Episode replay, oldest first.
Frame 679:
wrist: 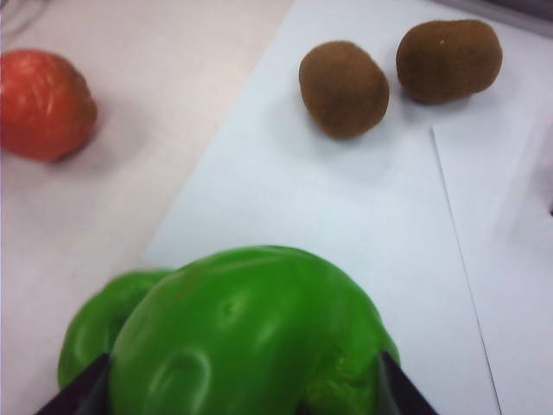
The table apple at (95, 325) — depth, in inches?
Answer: 7.1
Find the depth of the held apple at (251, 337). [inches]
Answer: 3.2
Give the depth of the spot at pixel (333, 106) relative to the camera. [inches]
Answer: 10.5
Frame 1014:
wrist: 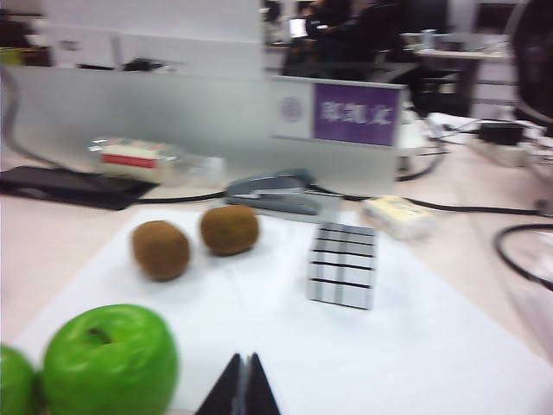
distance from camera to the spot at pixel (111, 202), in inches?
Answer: 21.9
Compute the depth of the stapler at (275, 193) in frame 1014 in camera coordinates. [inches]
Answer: 21.5
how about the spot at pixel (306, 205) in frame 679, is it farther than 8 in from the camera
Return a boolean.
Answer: True
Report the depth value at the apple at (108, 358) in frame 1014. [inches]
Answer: 8.8
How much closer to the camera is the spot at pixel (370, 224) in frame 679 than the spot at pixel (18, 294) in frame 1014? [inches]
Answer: 4.4
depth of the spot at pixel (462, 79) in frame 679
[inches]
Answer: 10.8
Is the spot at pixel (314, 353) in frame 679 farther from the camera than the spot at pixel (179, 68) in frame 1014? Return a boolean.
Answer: False
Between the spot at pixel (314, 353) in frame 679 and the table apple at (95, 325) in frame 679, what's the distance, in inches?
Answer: 5.2
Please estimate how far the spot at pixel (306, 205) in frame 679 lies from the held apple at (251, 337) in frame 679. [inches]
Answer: 7.8
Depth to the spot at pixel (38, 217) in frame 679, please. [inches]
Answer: 11.3
